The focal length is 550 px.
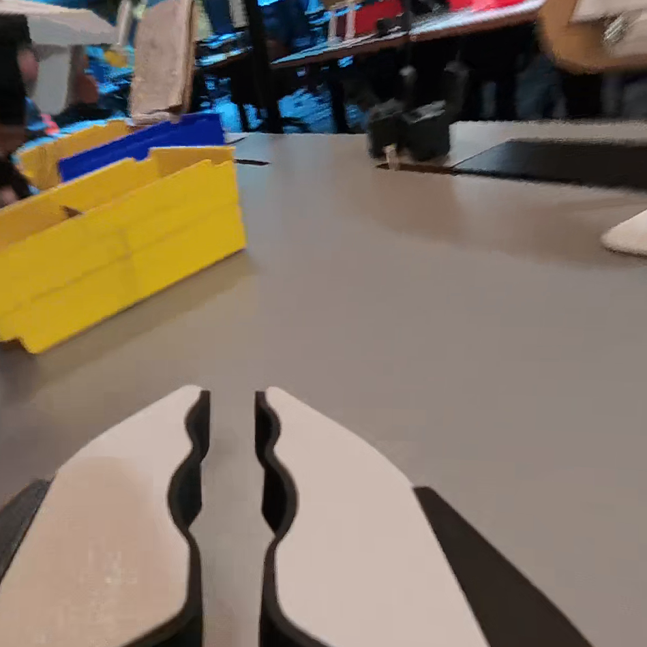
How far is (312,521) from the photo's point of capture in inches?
3.34

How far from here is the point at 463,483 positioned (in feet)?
0.878

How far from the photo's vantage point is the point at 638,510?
0.787 ft

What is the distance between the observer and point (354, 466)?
100 millimetres

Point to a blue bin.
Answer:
(140, 145)

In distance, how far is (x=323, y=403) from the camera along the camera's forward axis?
0.347 m

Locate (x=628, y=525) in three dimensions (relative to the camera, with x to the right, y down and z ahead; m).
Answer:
(0.121, 0.085, 0.233)

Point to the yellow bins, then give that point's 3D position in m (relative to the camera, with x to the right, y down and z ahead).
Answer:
(105,258), at (-0.217, -0.058, 0.529)

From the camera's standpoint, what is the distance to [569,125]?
76.3 centimetres

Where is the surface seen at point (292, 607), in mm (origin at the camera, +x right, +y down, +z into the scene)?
(-4, 39, 68)

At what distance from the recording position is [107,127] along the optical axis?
4.704 ft

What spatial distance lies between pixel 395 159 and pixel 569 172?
0.259 metres

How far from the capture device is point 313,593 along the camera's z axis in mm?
71
